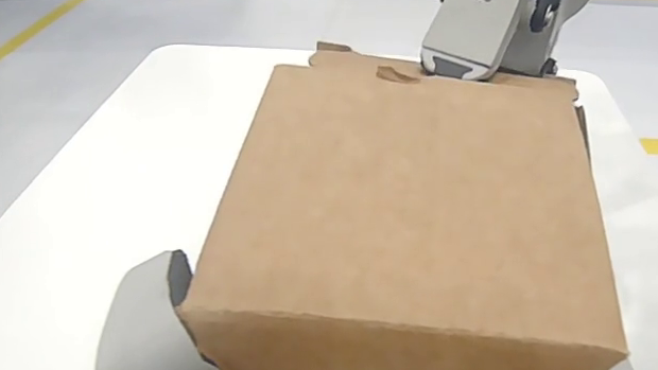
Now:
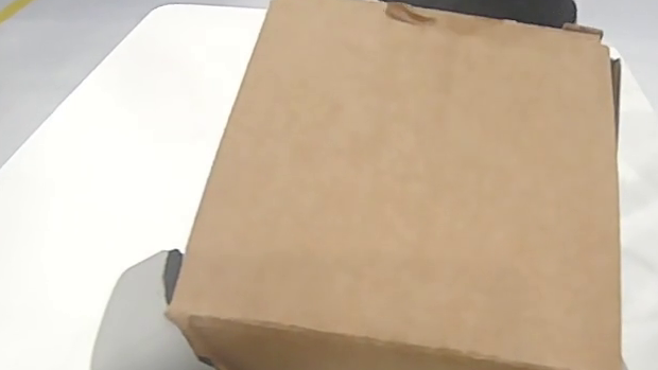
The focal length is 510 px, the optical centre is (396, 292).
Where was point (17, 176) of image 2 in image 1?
[22, 218]
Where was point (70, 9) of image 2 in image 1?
[73, 41]
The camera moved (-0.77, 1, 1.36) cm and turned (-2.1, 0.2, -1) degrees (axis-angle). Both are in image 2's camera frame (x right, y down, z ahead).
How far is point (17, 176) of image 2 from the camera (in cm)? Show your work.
Same point in image 1: (22, 218)
Lens distortion: too large to triangulate
Estimated depth ≈ 39.9 cm
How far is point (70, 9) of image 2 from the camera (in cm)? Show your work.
Same point in image 1: (73, 41)
Lens distortion: too large to triangulate
Estimated depth ≈ 216.4 cm
